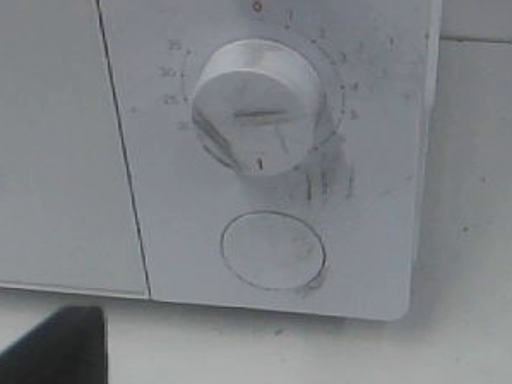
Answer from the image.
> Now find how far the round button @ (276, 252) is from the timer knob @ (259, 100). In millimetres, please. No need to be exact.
73
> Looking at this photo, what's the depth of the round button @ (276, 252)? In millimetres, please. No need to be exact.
287
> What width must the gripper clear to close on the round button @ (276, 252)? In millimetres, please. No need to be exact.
35
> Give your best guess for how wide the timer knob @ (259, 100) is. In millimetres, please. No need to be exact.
36
